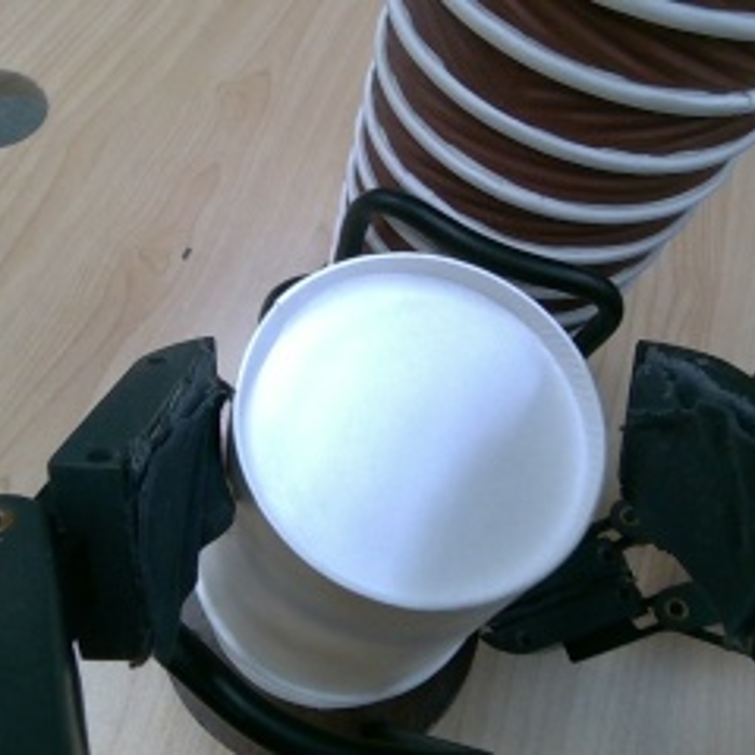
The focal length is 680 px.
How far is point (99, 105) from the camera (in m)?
0.321
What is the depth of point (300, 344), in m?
0.097
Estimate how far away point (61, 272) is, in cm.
27.8
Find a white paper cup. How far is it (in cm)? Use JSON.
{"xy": [416, 445], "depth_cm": 9.4}
